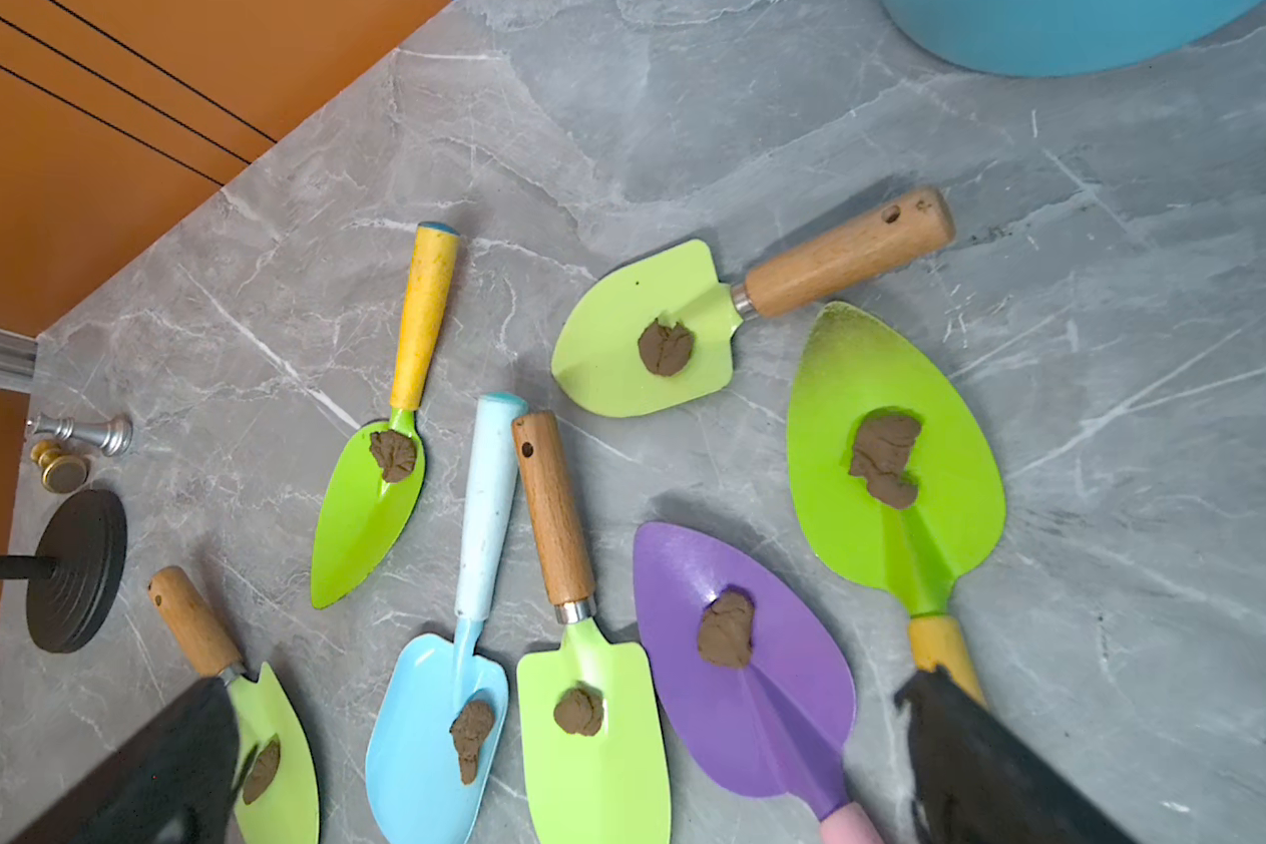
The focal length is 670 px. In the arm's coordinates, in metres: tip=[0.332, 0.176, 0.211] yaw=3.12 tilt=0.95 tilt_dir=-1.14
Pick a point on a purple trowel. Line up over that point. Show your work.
Purple trowel: at (745, 679)
Going straight down, the gripper lands at: (853, 646)
Gap right in the picture ≈ -0.042 m
Gap up in the picture ≈ -0.012 m
Picture right, in the arm's axes = (cos(yaw), sin(yaw)) = (cos(3.12), sin(3.12)) = (-1.000, 0.022)
Picture up, in the arm's axes = (-sin(yaw), cos(yaw)) = (-0.022, -1.000)
Move = gap right · picture right + gap up · picture up = -0.042 · (-1.000, 0.022) + (-0.012) · (-0.022, -1.000) = (0.042, 0.011) m
Target = tip + move = (0.332, 0.176) + (0.042, 0.011) = (0.374, 0.187) m
Distance to move = √(0.042² + 0.011²) = 0.043 m
Already lined up (within 0.02 m)? 0.043 ≥ 0.02, so no
